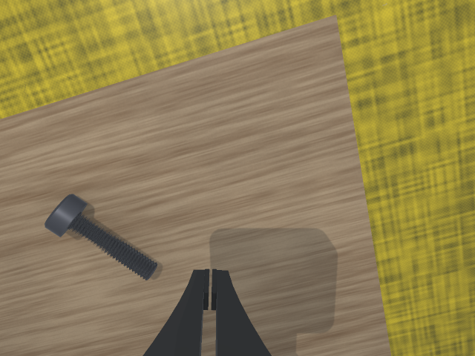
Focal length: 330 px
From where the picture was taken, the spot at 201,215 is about 16.1 cm away.
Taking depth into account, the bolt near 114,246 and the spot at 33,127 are 6.5 cm apart.
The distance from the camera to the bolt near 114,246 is 15.0 cm.
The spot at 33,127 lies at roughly 14.3 cm from the camera.
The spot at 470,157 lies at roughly 16.1 cm from the camera.
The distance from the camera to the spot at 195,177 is 15.5 cm.
